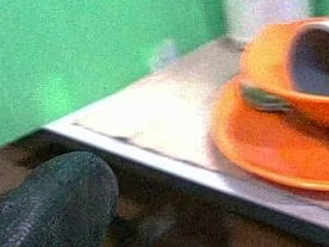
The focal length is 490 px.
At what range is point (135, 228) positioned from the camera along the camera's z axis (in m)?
0.885

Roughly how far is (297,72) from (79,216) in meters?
0.321

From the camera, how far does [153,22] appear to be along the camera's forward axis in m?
0.560

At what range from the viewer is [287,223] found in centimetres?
31.2

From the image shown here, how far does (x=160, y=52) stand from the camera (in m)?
0.572

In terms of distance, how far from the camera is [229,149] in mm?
365

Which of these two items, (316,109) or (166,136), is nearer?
(316,109)

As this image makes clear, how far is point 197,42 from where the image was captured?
596 millimetres

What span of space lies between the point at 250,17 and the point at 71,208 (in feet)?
1.641

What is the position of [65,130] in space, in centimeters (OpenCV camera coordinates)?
(-9.8, 0.8, 50.2)

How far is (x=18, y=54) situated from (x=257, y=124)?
0.806 ft

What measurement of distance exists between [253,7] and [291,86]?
0.621ft

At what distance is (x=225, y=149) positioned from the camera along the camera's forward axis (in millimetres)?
365

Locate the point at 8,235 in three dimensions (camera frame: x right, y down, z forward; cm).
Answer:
(-2.1, 1.6, 6.9)

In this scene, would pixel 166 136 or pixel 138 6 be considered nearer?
pixel 166 136

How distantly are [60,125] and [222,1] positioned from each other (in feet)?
0.824

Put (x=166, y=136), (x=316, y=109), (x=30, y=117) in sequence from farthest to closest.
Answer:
1. (x=30, y=117)
2. (x=166, y=136)
3. (x=316, y=109)

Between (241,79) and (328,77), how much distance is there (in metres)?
0.109

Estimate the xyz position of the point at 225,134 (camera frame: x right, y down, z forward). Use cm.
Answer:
(5.0, 0.9, 39.0)

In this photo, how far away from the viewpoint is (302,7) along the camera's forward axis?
0.547m

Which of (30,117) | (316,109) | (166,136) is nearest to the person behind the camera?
(316,109)

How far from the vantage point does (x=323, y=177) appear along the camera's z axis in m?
0.315
